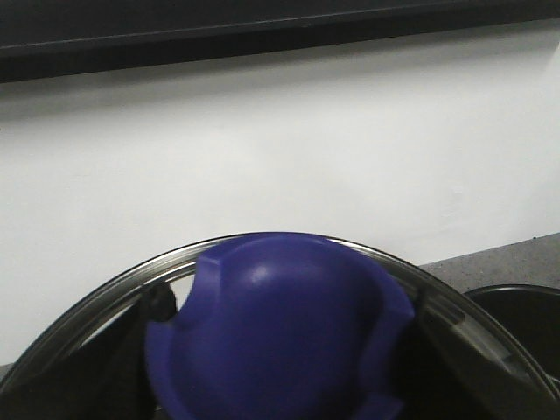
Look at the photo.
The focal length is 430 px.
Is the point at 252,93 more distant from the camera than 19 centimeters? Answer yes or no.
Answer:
Yes
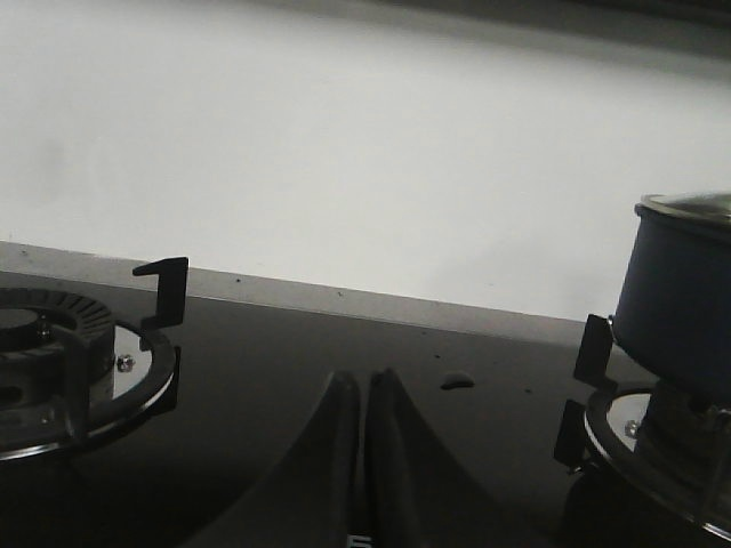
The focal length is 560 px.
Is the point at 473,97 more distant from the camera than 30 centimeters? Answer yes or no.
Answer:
Yes
